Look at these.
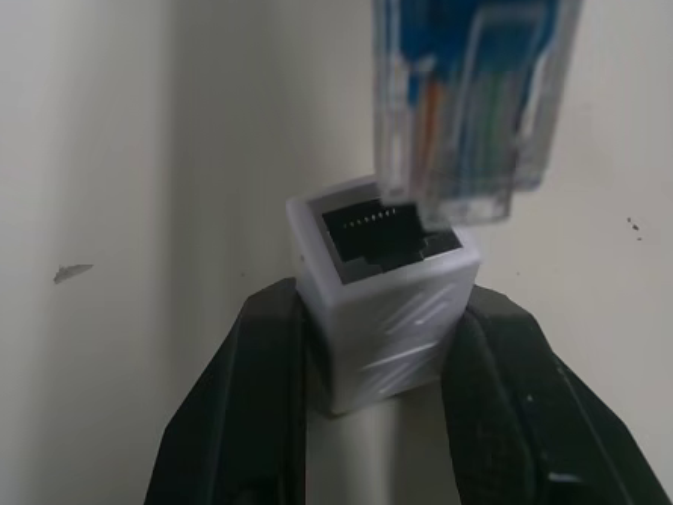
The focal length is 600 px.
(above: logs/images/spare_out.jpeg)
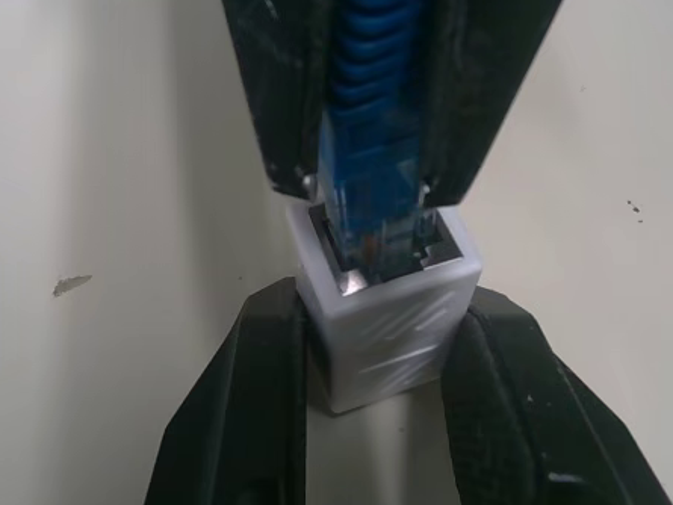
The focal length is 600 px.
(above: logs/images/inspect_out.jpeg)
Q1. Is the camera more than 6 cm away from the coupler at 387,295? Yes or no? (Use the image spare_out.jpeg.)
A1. Yes.

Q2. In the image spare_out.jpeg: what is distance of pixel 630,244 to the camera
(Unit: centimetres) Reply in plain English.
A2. It's about 11.1 cm away.

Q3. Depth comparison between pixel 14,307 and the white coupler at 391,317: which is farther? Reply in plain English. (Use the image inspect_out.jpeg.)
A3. Pixel 14,307 is the farther one.

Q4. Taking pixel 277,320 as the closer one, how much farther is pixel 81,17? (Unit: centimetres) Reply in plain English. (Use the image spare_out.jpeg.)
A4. Roughly 5.6 cm farther from the camera.

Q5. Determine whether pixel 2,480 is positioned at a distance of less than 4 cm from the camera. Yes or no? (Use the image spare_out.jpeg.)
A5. No.

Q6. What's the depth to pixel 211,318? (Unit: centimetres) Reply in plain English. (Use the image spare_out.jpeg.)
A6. Its depth is about 10.4 cm.

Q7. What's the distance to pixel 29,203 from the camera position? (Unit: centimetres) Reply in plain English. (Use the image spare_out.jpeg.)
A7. 11.2 cm or so.

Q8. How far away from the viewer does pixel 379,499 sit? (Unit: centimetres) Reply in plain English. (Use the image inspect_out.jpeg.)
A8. It's roughly 8.9 cm from the lens.

